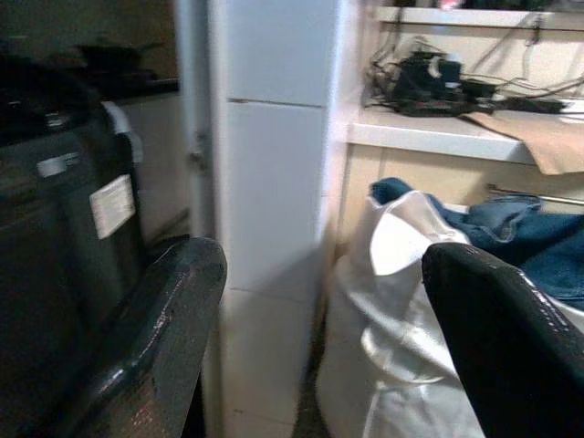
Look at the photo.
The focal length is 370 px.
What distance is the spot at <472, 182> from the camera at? The camera is 26.3 inches from the spot at <472, 182>.
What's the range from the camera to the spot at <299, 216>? 19.7 inches or so.
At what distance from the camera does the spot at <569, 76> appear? It's about 37.7 inches away.
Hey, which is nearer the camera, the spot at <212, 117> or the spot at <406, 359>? The spot at <406, 359>.
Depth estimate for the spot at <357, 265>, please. That's 16.4 inches.
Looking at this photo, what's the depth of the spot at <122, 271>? The spot at <122, 271> sits about 15.7 inches away.
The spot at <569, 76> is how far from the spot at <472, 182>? About 22.7 inches apart.
